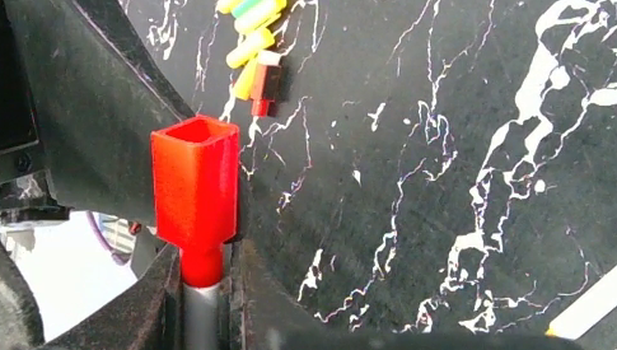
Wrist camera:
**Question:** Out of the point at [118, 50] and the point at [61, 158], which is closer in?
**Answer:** the point at [118, 50]

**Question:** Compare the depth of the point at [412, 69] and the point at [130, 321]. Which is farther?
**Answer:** the point at [412, 69]

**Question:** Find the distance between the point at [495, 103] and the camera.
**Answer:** 9.8 inches

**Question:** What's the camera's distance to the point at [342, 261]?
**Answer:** 12.5 inches

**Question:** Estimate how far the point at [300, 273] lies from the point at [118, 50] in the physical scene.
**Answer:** 9.4 inches

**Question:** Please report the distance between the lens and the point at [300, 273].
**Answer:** 13.6 inches

